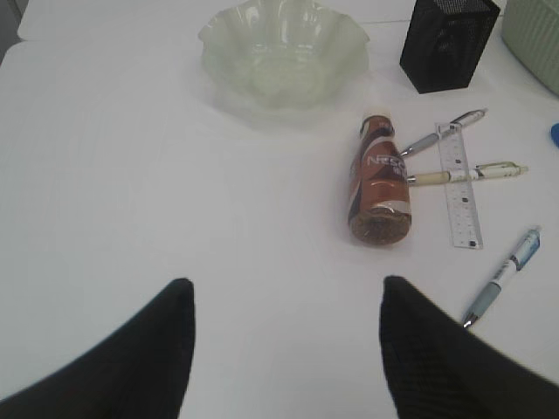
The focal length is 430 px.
Prompt: Are both of these false from the camera's view: 'the brown Nescafe coffee bottle at [379, 201] is left of the gripper' and 'the gripper is right of the brown Nescafe coffee bottle at [379, 201]'?
Response: yes

Prompt: To move the brown Nescafe coffee bottle at [379, 201] toward the frame edge it is already nearest, should the wrist yaw left or right?
Response: left

